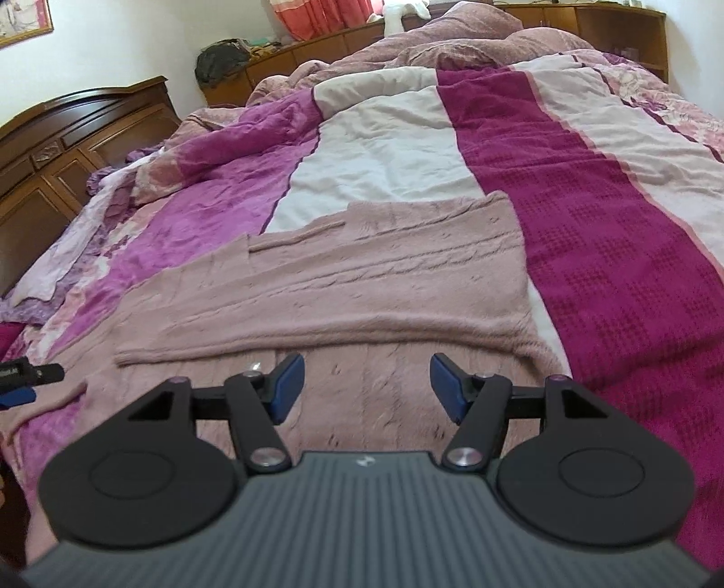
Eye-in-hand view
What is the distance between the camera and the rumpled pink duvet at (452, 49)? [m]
Around 0.649 meters.
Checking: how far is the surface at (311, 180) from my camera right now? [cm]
I'd estimate 49.5 centimeters.
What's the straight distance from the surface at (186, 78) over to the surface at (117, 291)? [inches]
Approximately 90.7 inches.
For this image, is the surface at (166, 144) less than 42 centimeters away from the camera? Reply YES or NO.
NO
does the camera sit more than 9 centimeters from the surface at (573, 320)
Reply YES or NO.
YES
